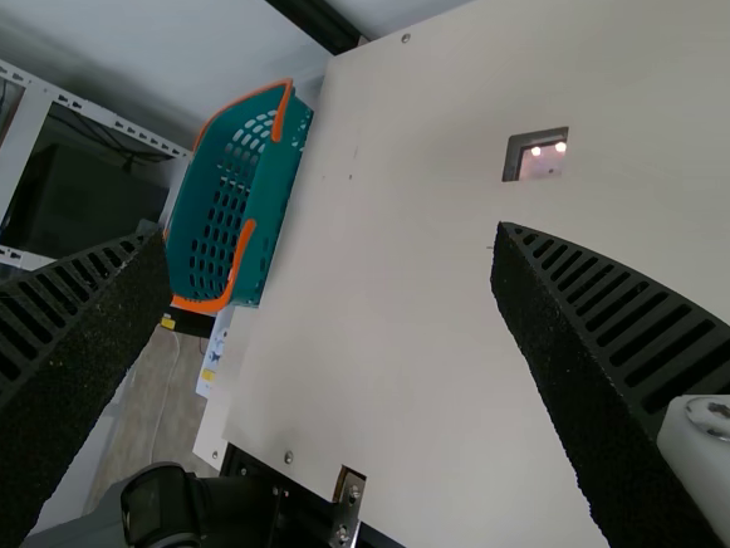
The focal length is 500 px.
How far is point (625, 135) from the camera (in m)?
0.42
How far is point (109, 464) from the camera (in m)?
2.54
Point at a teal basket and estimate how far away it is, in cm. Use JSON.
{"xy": [228, 215], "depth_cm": 93.8}
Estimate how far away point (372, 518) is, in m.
0.47
